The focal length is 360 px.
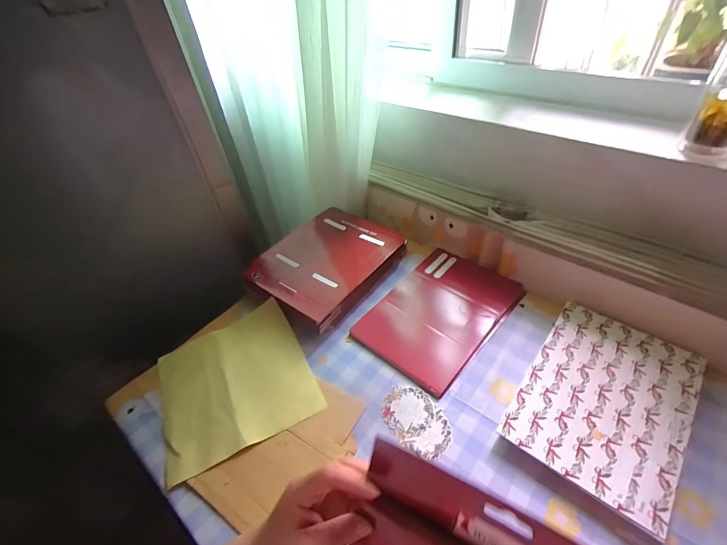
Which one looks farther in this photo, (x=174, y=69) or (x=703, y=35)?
(x=703, y=35)

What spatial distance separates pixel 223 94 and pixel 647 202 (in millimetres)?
1027

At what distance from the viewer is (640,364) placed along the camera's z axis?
49.3 centimetres

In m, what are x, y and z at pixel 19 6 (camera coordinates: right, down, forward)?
(-0.363, -0.281, 0.379)

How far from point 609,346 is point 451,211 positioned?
0.325 metres

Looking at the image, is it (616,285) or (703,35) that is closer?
(616,285)

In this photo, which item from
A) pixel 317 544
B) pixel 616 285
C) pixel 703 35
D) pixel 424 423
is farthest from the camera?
pixel 703 35

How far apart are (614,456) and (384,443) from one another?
0.318m

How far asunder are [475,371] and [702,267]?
350mm

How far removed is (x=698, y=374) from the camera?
47.5cm

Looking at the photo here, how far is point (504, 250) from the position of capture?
0.627 metres

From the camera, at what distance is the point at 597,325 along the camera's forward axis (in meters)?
0.545

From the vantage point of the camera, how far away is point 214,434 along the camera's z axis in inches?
18.74

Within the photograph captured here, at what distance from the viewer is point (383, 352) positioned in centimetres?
63.7

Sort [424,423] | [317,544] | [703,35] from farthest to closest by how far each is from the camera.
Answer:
[703,35]
[424,423]
[317,544]

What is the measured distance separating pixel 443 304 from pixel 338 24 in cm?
50.7

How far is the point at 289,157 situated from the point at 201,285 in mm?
414

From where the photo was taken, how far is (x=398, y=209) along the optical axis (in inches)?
29.25

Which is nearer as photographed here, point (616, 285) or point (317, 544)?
point (317, 544)

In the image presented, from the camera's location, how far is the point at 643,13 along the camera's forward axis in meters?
0.717

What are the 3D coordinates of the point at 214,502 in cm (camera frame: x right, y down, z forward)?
(-17.9, 27.7, 43.1)

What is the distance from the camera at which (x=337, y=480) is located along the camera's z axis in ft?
0.878

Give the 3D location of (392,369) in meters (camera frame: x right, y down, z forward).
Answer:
(0.044, 0.148, 0.548)
